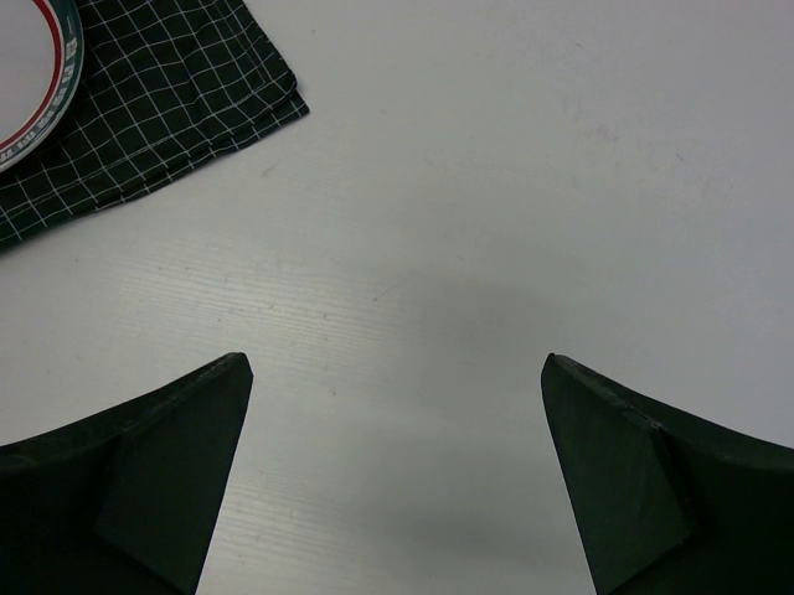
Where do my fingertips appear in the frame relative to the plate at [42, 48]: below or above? Below
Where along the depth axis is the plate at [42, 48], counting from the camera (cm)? 33.4 cm
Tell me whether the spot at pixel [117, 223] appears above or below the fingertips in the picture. Above
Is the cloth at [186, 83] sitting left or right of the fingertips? Left
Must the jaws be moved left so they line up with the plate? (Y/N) Y
